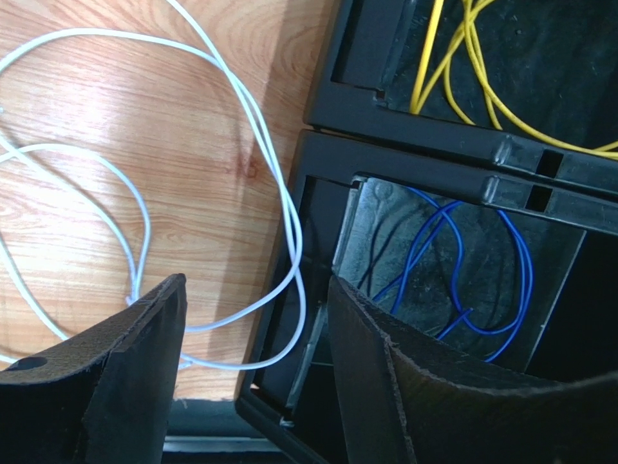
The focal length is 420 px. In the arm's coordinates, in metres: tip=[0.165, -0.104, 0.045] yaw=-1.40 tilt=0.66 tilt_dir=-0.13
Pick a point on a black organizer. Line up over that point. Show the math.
Black organizer: at (582, 200)
Where the gripper would land: (236, 256)
Offset right in the image ≈ 0.085 m
Offset up in the image ≈ 0.037 m
Image right, in the arm's axes = (cos(yaw), sin(yaw)) = (cos(-1.40), sin(-1.40)) = (0.170, -0.985)
Image up, in the arm's axes = (-sin(yaw), cos(yaw)) = (0.985, 0.170)
Move = offset right × image right + offset up × image up = 0.085 × (0.170, -0.985) + 0.037 × (0.985, 0.170) = (0.051, -0.077) m
Goal = tip + move = (0.165, -0.104) + (0.051, -0.077) = (0.216, -0.181) m
Length of the move = √(0.051² + (-0.077)²) = 0.092 m
Lined up before the move (within 0.02 m)? 0.092 ≥ 0.02, so no
